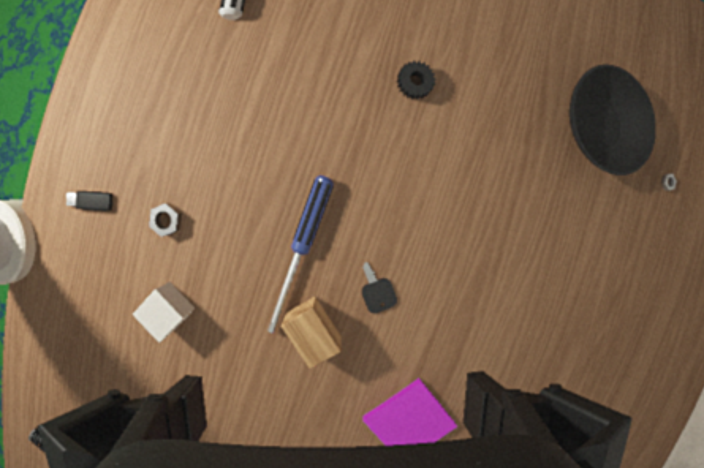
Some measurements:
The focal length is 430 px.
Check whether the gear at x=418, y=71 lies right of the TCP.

Yes

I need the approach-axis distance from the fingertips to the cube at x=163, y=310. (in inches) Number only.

7.6

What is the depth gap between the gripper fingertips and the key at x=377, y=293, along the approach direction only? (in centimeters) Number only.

22.2

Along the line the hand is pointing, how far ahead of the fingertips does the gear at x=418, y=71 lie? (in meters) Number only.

0.203

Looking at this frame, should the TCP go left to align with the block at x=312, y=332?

Yes

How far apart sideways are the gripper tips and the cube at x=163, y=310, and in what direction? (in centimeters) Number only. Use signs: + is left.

+14.5

